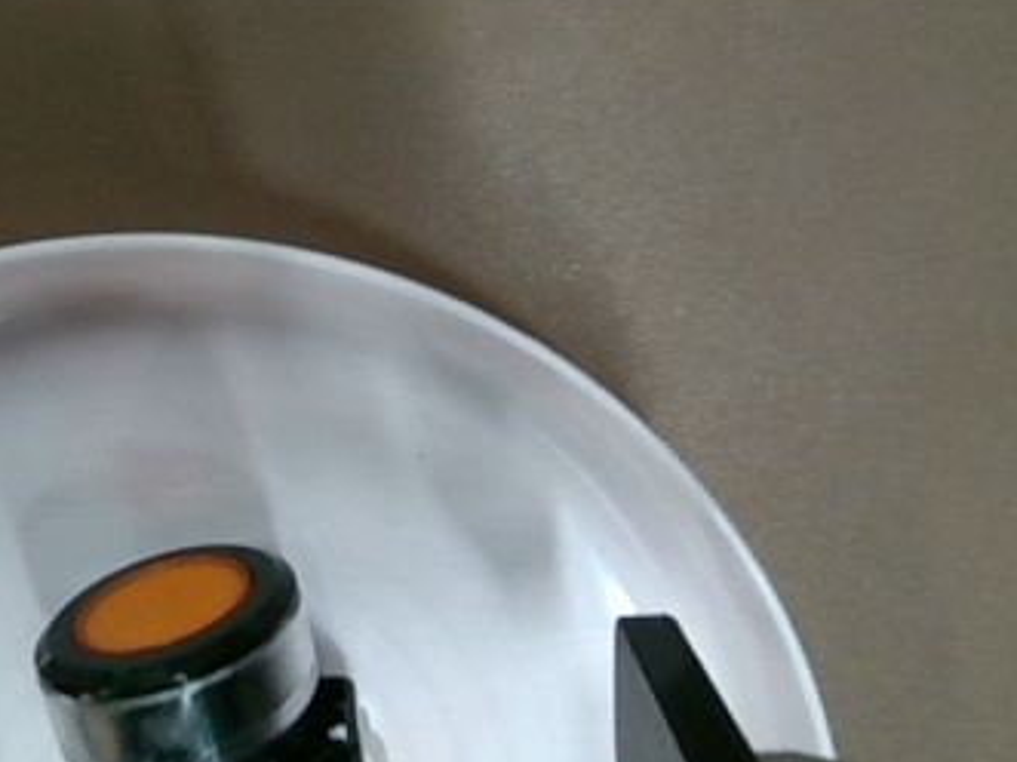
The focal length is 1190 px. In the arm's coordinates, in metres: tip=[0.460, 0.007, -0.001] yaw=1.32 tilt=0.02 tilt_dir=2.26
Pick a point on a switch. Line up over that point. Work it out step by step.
Switch: at (167, 640)
Spot straight below the gripper: (264, 640)
Offset right in the picture ≈ -0.010 m
Offset up in the picture ≈ 0.009 m
Picture right, in the arm's axes = (cos(yaw), sin(yaw)) = (cos(1.32), sin(1.32)) = (0.248, 0.969)
Picture up, in the arm's axes = (-sin(yaw), cos(yaw)) = (-0.969, 0.248)
Move = offset right * picture right + offset up * picture up = -0.010 * (0.248, 0.969) + 0.009 * (-0.969, 0.248) = (-0.011, -0.007) m
New position = tip + move = (0.460, 0.007) + (-0.011, -0.007) = (0.449, 0.000) m
Length of the move = sqrt((-0.011)^2 + (-0.007)^2) = 0.013 m
Lined up before moving (within 0.02 m)? 0.013 < 0.02, so yes
